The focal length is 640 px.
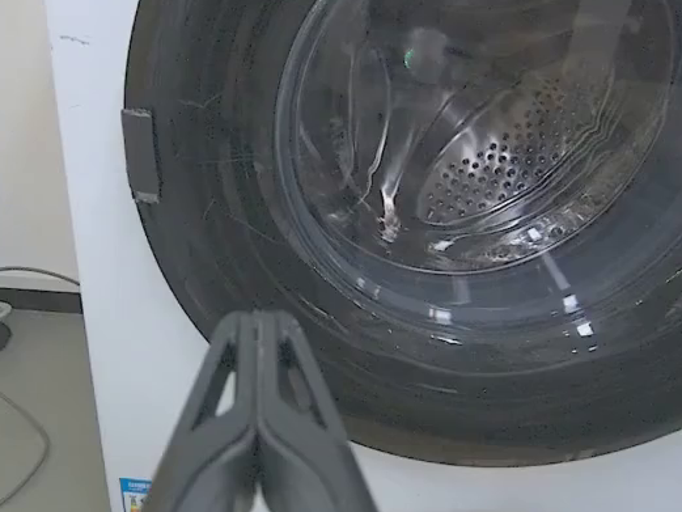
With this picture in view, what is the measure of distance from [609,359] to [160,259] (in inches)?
13.28

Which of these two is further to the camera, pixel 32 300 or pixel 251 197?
pixel 32 300

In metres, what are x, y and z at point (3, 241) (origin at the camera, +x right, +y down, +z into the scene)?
(-0.599, -0.026, 1.085)

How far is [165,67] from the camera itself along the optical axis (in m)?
0.40

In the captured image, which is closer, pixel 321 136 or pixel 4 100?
pixel 321 136

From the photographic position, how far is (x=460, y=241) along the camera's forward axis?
53.0cm

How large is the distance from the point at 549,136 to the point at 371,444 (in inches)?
10.71

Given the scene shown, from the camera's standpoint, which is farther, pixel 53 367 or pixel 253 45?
pixel 53 367

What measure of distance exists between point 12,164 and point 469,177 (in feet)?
2.73

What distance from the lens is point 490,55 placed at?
46.7 centimetres

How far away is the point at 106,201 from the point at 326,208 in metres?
0.17

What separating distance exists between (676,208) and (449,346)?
189 mm

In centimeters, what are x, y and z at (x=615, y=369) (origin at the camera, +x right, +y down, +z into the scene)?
(20.1, 8.5, 48.9)

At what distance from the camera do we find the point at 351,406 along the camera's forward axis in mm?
497

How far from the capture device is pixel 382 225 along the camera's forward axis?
0.52 meters

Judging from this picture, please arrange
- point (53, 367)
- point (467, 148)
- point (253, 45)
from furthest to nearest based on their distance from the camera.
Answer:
point (53, 367), point (467, 148), point (253, 45)

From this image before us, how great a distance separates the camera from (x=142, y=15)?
1.278 feet

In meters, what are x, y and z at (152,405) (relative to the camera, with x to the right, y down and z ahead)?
(-0.166, 0.132, 0.544)

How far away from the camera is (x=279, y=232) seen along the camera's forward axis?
1.587 ft

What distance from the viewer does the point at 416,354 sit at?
1.651 feet

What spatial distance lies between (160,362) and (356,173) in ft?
0.74

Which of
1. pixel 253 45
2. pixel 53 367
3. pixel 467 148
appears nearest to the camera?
pixel 253 45

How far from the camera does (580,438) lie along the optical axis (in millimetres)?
497
